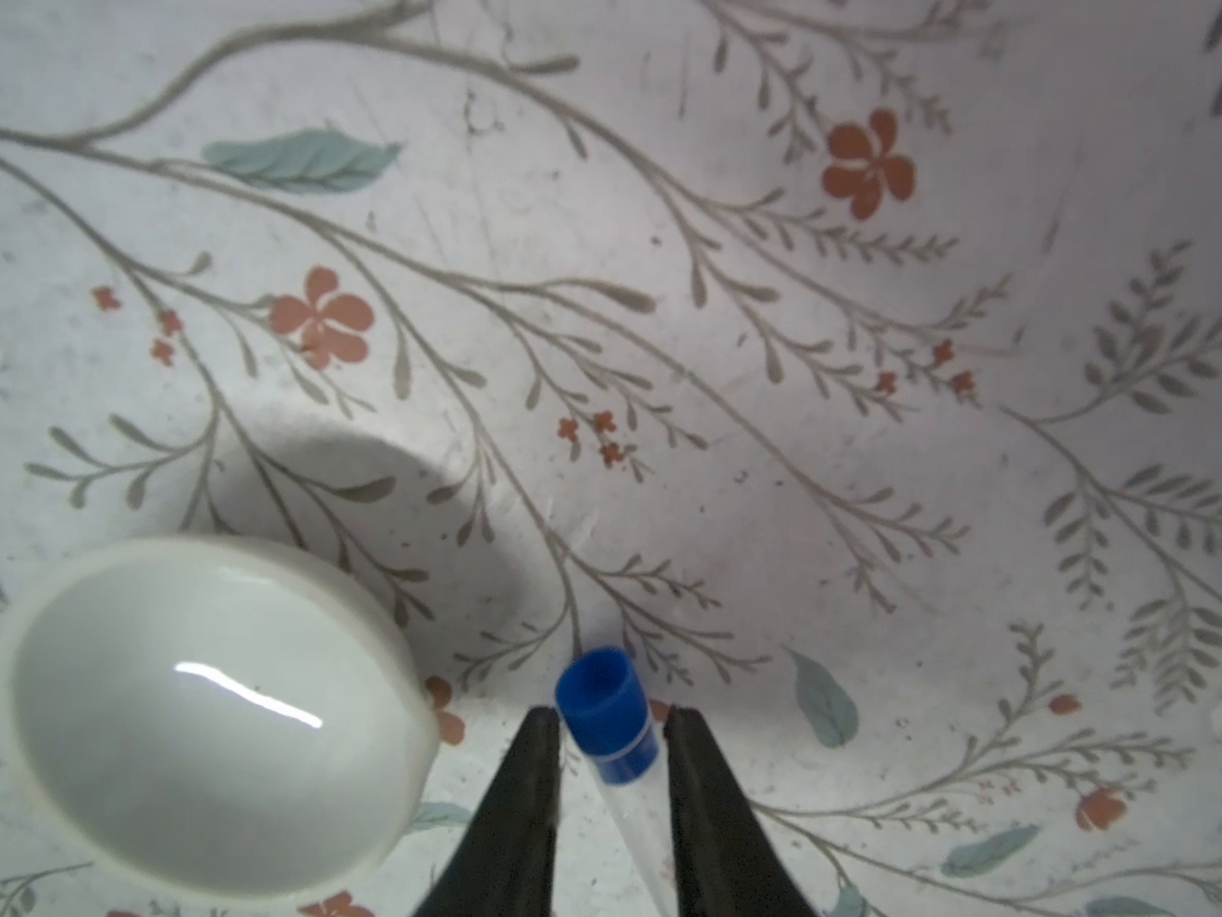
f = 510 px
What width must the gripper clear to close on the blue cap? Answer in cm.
roughly 1.5 cm
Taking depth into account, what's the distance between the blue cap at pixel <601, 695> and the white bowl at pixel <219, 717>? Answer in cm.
roughly 7.3 cm
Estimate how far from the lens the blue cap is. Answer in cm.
roughly 9.4 cm
